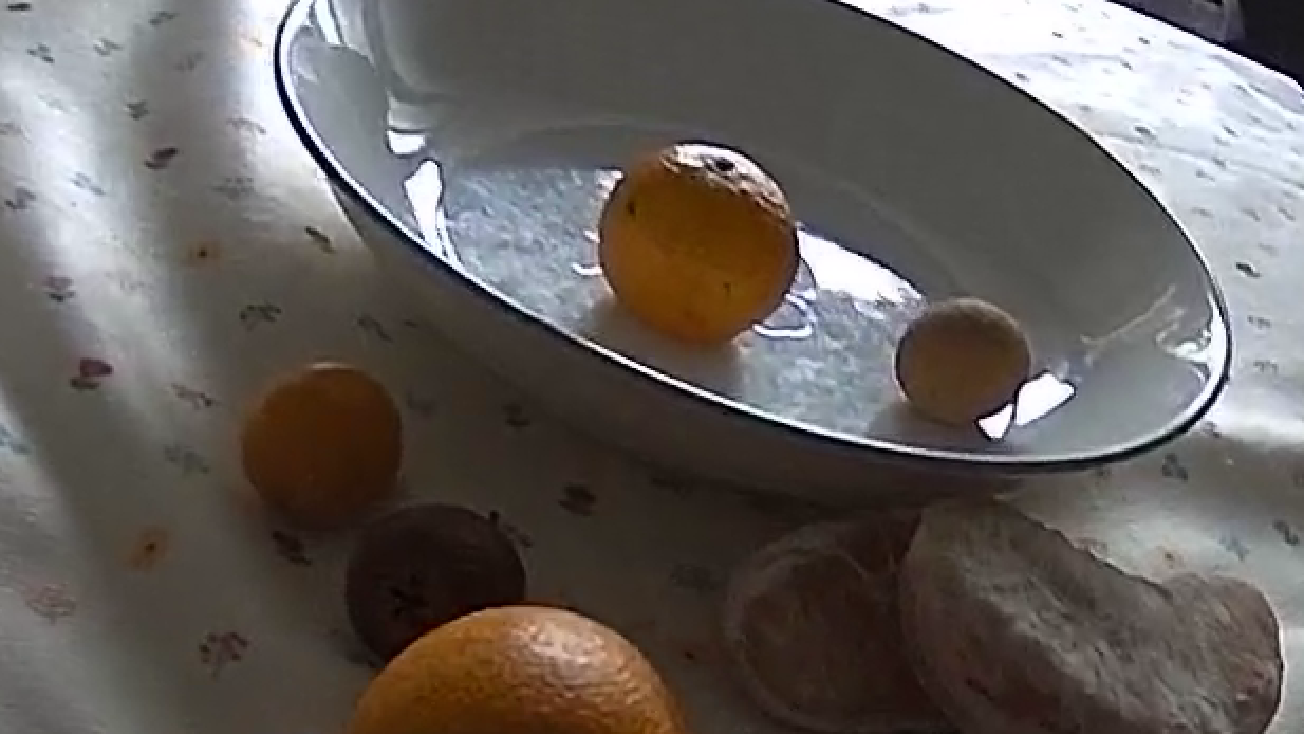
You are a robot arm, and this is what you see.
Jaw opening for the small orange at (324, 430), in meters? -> About 0.025 meters
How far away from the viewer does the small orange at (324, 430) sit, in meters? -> About 0.240 meters
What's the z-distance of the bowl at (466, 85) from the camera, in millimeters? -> About 352 millimeters
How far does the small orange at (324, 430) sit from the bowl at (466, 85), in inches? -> About 5.4 inches
